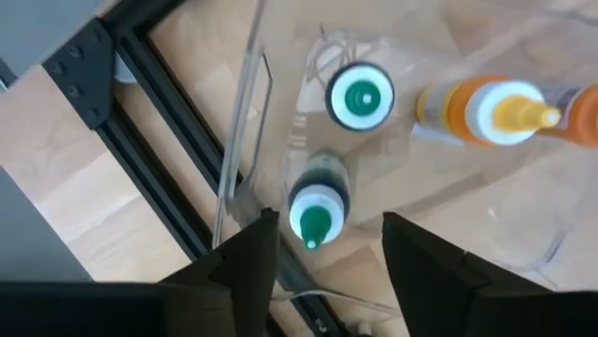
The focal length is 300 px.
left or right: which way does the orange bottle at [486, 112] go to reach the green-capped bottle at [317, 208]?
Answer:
left
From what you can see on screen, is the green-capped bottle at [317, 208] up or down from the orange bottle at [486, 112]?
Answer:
down
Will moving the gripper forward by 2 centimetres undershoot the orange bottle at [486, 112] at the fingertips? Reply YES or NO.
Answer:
YES
